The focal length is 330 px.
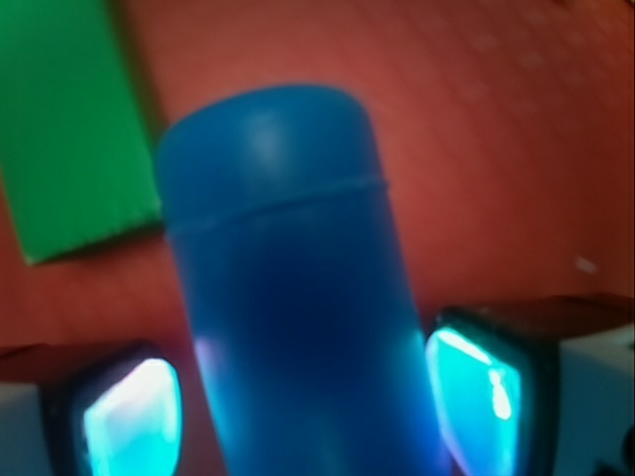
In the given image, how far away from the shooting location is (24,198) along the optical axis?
3.17 inches

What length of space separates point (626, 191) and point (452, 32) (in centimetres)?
7.0

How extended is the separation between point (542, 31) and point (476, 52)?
2.3 cm

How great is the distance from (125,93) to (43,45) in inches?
1.24

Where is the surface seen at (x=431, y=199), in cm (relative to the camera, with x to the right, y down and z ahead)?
(3.1, -1.0, 9.1)

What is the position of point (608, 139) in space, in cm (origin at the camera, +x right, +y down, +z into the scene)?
(8.6, -2.9, 9.2)

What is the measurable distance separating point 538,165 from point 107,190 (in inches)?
4.60

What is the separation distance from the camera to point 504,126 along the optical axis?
0.09 meters

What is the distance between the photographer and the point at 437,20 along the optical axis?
0.09 meters

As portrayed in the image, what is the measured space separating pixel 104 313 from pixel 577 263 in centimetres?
13.5

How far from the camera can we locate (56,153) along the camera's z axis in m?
0.08

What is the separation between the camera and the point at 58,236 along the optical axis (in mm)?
81

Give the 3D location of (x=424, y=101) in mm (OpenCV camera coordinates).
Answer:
(29, -38, 90)

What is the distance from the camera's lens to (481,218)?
0.298 ft

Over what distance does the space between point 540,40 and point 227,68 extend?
0.297 feet

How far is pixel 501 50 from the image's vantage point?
9.1cm

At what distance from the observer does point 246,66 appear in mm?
89

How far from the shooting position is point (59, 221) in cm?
8.1
